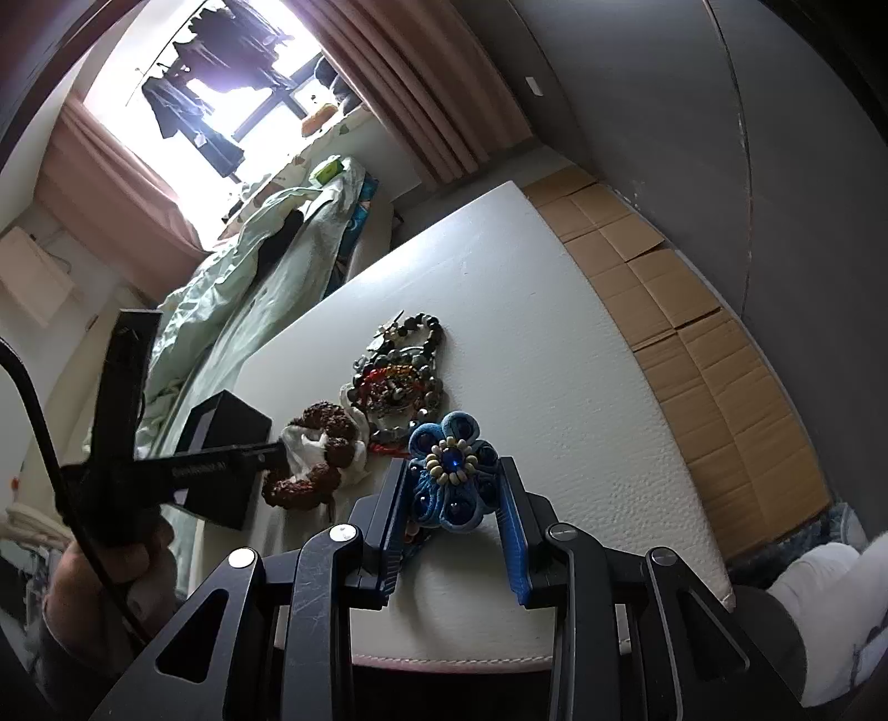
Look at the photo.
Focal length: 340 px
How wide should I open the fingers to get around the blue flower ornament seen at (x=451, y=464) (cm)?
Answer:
~2.8 cm.
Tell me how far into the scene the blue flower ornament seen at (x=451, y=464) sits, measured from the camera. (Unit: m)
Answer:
~0.104 m.
